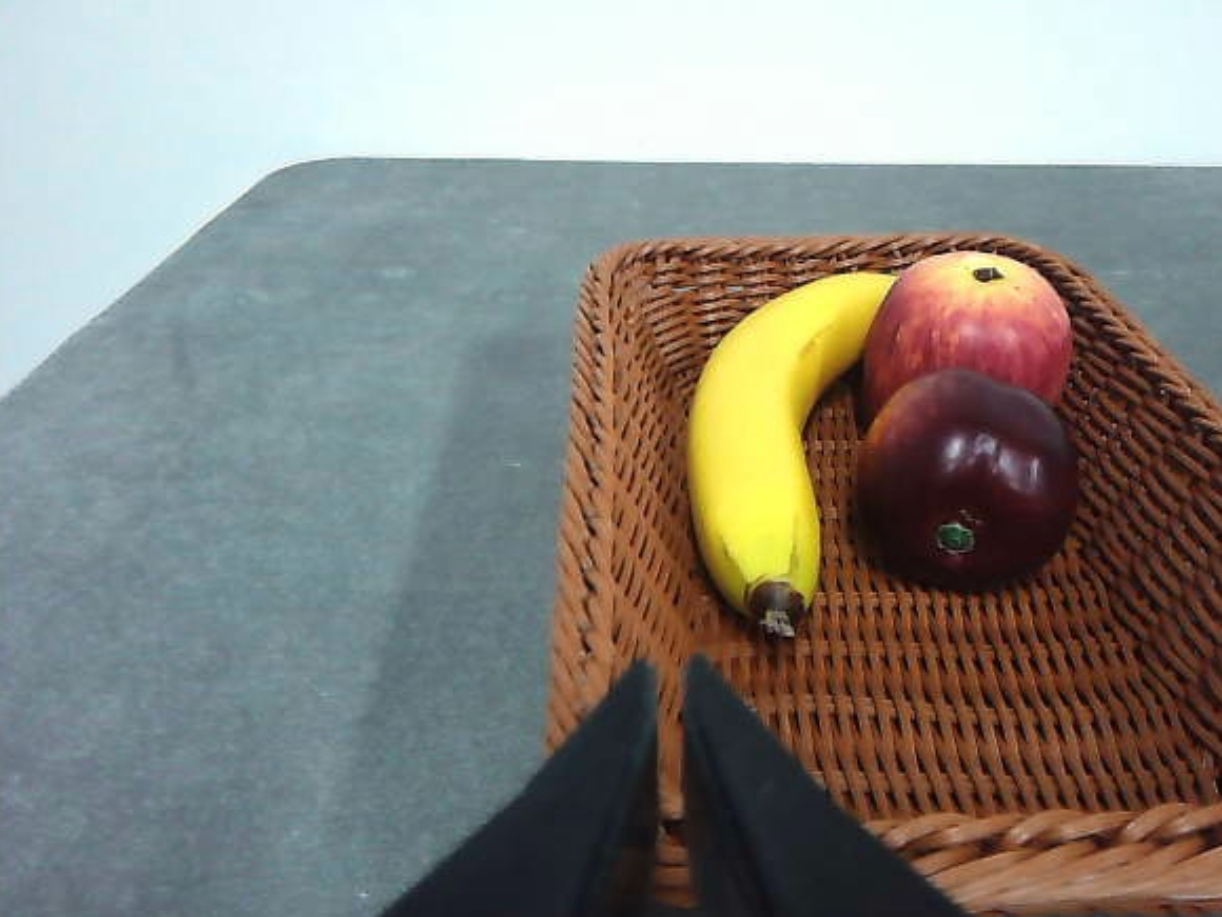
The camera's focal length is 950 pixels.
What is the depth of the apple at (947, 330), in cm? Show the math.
Physical size ≈ 6.7 cm
Edges: (868, 335), (1070, 323)
Size in pixels = √((1070 − 868)² + (335 − 323)²) = 202 px
Depth = focal length × physical size / size in pixels = 950 × 6.7 / 202 = 31.5 cm
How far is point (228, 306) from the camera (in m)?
0.49
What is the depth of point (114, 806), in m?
0.24
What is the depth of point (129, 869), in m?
0.23
